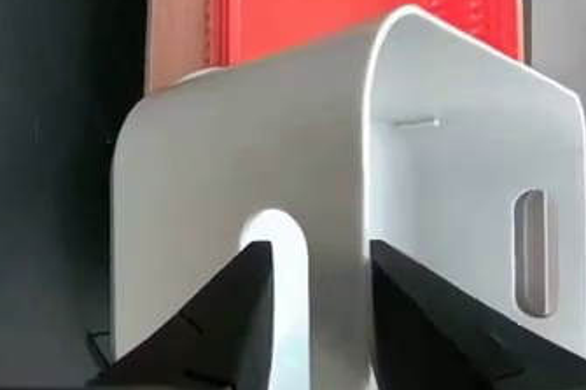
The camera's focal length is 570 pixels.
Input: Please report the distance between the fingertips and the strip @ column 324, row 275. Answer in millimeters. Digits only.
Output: 6
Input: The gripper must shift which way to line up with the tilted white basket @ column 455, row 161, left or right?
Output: right
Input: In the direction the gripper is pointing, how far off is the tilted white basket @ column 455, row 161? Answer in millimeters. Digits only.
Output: 121
